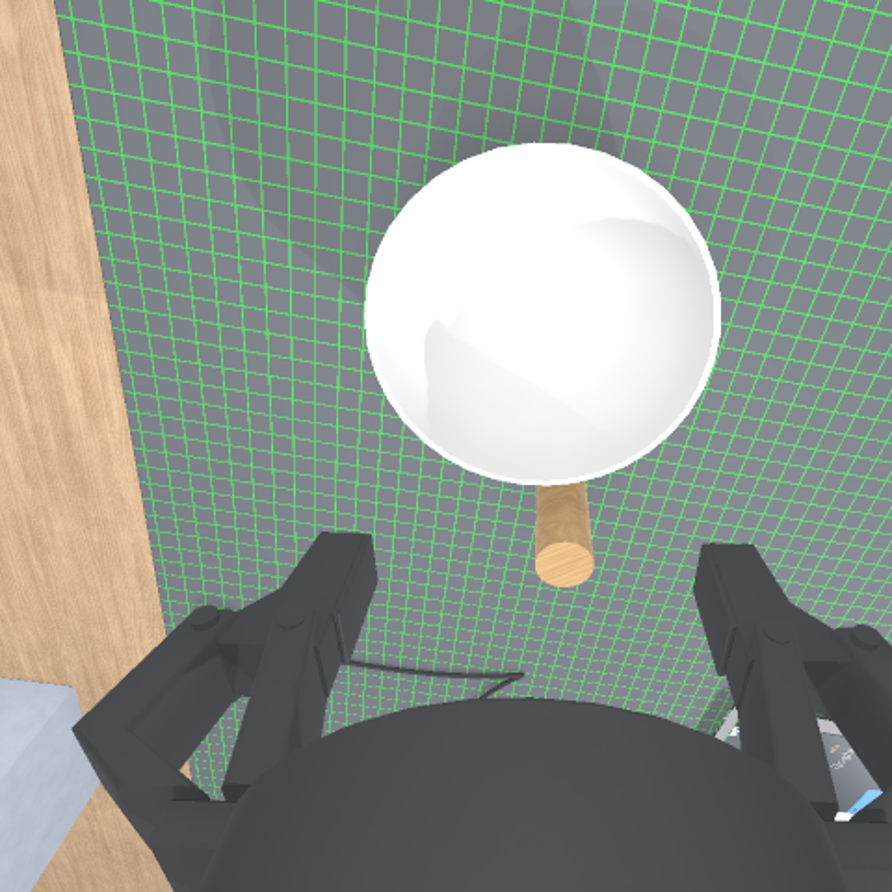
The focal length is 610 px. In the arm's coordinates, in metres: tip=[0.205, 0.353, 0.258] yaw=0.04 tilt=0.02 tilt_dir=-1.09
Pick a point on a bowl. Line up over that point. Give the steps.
Bowl: pixel (543, 314)
Where the gripper would land: (540, 281)
Error right in the picture ≈ 0.002 m
Error up in the picture ≈ -0.018 m
Picture right, in the arm's axes = (cos(yaw), sin(yaw)) = (cos(0.04), sin(0.04)) = (0.999, 0.040)
Picture up, in the arm's axes = (-sin(yaw), cos(yaw)) = (-0.040, 0.999)
Move = error right × picture right + error up × picture up = 0.002 × (0.999, 0.040) + (-0.018) × (-0.040, 0.999) = (0.003, -0.018) m
Goal = tip + move = (0.205, 0.353) + (0.003, -0.018) = (0.208, 0.335) m
Distance to move = √(0.003² + (-0.018)²) = 0.018 m
Lined up before moving (within 0.02 m)? 0.018 < 0.02, so yes
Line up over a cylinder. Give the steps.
Cylinder: pixel (564, 534)
Where the gripper would land: (540, 281)
Error right in the picture ≈ 0.016 m
Error up in the picture ≈ -0.113 m
Picture right, in the arm's axes = (cos(yaw), sin(yaw)) = (cos(0.04), sin(0.04)) = (0.999, 0.040)
Picture up, in the arm's axes = (-sin(yaw), cos(yaw)) = (-0.040, 0.999)
Move = error right × picture right + error up × picture up = 0.016 × (0.999, 0.040) + (-0.113) × (-0.040, 0.999) = (0.021, -0.112) m
Goal = tip + move = (0.205, 0.353) + (0.021, -0.112) = (0.226, 0.241) m
Distance to move = √(0.021² + (-0.112)²) = 0.114 m
Lined up before moving (within 0.02 m)? 0.114 ≥ 0.02, so no
